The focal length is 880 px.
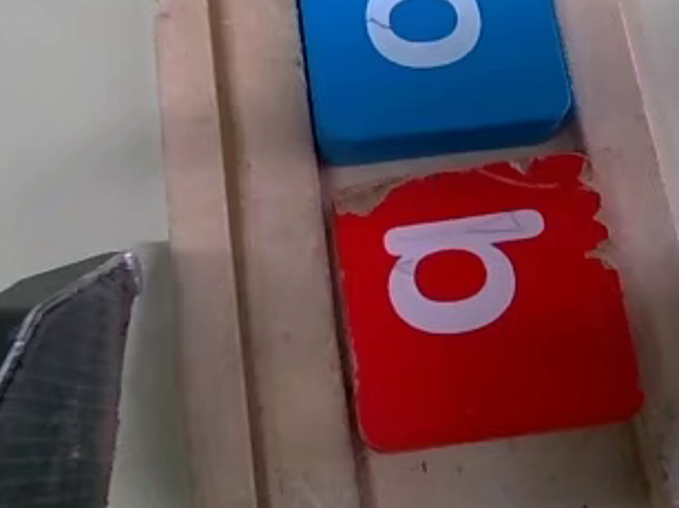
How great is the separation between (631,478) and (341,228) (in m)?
0.04

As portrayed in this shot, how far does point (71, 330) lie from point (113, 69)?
52 mm

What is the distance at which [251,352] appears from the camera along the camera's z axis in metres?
0.10

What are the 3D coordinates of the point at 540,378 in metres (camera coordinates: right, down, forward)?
(0.022, 0.014, 0.097)

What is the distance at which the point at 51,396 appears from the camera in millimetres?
75

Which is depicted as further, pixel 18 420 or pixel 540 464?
pixel 540 464

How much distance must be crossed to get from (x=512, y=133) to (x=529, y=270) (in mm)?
18

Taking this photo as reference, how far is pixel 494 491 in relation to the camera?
0.10 m

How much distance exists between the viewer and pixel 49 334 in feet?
0.24

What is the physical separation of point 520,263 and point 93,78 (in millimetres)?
63

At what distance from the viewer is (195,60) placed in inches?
4.51

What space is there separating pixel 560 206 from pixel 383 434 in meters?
0.03

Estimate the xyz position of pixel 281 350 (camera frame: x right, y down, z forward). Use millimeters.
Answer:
(-7, 11, 105)

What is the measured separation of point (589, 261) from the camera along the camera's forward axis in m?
0.10

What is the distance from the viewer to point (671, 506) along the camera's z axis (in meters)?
0.10

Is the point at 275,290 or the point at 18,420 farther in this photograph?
the point at 275,290

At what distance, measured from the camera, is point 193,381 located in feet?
0.34

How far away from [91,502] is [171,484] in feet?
0.08

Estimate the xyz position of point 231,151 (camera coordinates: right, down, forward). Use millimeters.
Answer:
(-14, -13, 111)

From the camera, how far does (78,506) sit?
0.08 m
